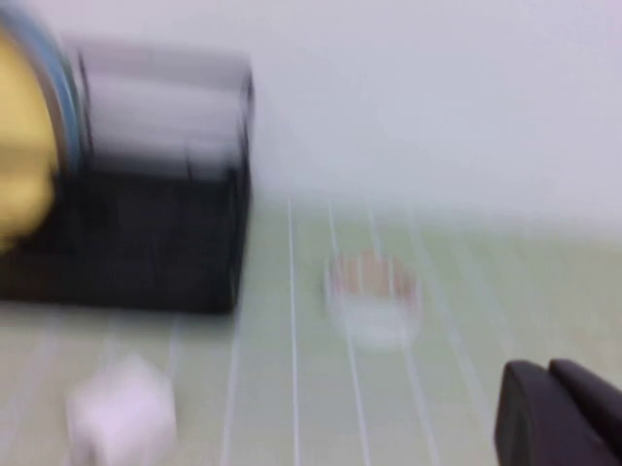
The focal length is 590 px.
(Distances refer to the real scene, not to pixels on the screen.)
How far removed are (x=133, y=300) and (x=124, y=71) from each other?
298 millimetres

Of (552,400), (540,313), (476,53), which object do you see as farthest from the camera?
(476,53)

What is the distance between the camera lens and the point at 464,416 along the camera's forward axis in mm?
453

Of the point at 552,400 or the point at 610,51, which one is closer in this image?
the point at 552,400

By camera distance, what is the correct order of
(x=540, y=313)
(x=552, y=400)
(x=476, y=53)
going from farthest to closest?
(x=476, y=53) → (x=540, y=313) → (x=552, y=400)

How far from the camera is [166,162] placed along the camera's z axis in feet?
2.311

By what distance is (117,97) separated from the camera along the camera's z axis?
0.667 metres

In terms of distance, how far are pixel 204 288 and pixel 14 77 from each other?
231 millimetres

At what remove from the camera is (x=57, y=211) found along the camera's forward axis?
0.581 meters

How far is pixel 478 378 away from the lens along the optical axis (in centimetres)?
49.2

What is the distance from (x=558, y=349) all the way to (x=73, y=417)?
41.0 centimetres

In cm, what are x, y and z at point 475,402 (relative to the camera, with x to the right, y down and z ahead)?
(13.1, 12.4, 46.8)

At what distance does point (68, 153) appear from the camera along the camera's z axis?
1.739ft

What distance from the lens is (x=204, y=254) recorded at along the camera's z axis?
0.511 m

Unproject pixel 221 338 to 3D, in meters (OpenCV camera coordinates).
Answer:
(-0.073, 0.077, 0.487)

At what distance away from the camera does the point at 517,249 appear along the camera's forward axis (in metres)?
0.688

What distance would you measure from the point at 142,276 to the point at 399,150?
0.359 meters

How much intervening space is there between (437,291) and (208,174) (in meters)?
0.301

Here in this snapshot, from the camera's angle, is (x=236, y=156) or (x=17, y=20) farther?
(x=236, y=156)

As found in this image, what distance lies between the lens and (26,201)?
0.513 m

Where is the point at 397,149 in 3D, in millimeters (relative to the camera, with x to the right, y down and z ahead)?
(105, -115, 705)

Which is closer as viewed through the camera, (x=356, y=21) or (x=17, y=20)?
(x=17, y=20)

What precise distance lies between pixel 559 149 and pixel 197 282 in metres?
0.474
